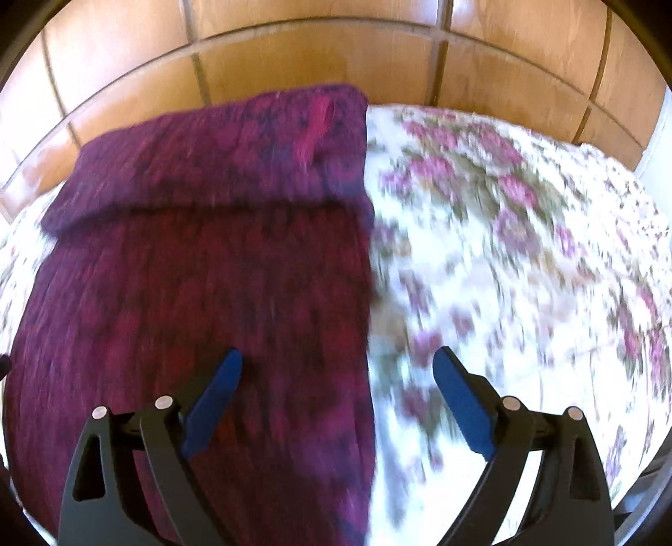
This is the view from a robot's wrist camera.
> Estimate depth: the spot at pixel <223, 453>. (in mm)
92 millimeters
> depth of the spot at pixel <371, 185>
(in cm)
21.2 centimeters
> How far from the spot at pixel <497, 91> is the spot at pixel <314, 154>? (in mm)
442 millimeters
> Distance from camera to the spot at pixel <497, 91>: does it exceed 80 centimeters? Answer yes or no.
no
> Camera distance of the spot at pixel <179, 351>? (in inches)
4.6 inches
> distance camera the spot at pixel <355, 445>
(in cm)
10.1 centimeters
